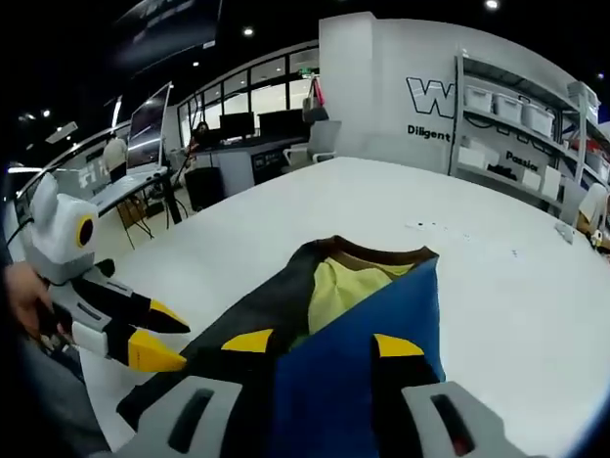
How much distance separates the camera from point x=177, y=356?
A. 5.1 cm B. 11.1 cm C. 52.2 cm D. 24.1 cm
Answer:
B. 11.1 cm
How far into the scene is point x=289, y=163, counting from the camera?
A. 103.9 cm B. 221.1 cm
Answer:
B. 221.1 cm
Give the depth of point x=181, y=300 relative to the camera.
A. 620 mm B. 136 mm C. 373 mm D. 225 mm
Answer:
D. 225 mm
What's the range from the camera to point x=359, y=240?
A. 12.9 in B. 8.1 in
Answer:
A. 12.9 in
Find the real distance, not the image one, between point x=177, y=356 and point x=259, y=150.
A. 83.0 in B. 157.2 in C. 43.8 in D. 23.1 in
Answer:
A. 83.0 in
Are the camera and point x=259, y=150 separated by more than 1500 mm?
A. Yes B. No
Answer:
A. Yes
